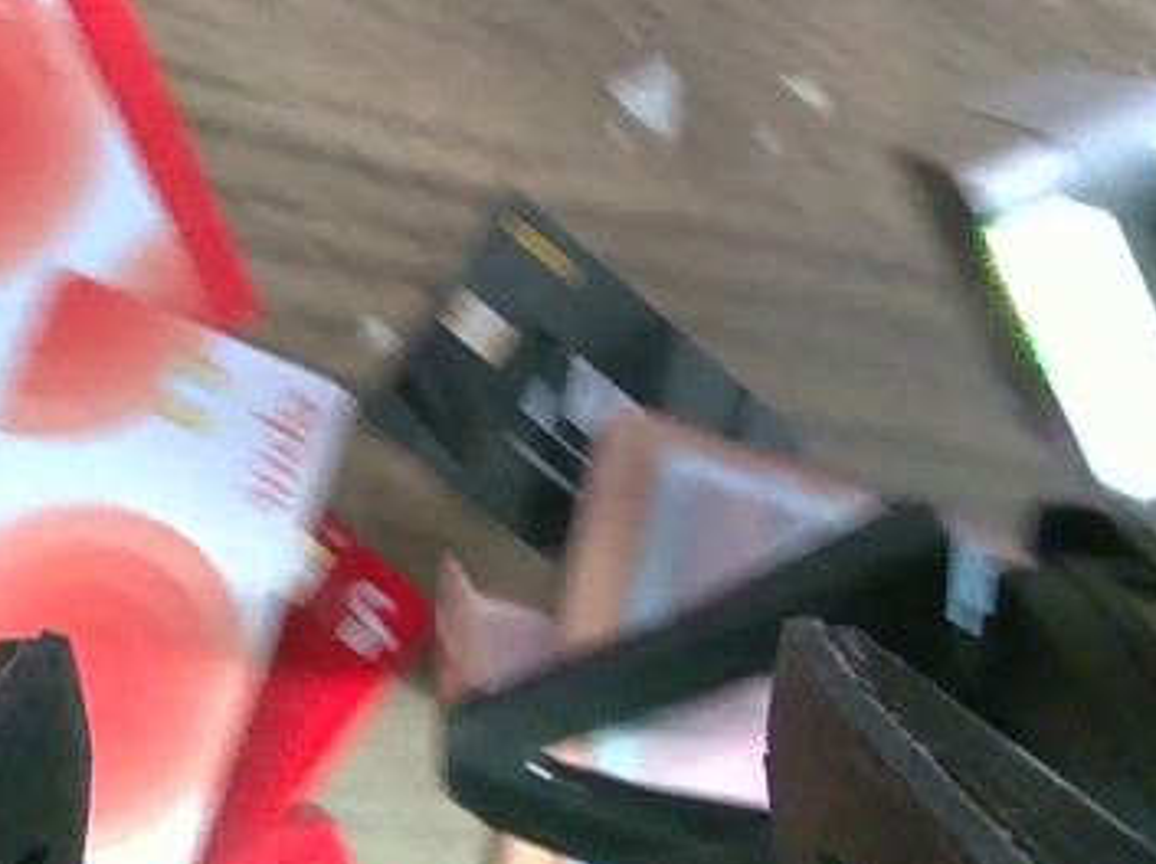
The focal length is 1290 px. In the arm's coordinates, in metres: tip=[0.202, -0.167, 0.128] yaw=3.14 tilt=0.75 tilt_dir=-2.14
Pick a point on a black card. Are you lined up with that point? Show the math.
Black card: at (535, 345)
Going straight down, the gripper lands at: (97, 589)
Offset right in the picture ≈ 0.081 m
Offset up in the picture ≈ 0.040 m
Picture right, in the arm's axes = (cos(yaw), sin(yaw)) = (cos(3.14), sin(3.14)) = (-1.000, 0.002)
Picture up, in the arm's axes = (-sin(yaw), cos(yaw)) = (-0.002, -1.000)
Move = offset right · picture right + offset up · picture up = 0.081 · (-1.000, 0.002) + 0.040 · (-0.002, -1.000) = (-0.081, -0.040) m
New position = tip + move = (0.202, -0.167) + (-0.081, -0.040) = (0.121, -0.207) m
Distance to move = √((-0.081)² + (-0.040)²) = 0.090 m
Lined up (within 0.02 m)? 0.090 ≥ 0.02, so no
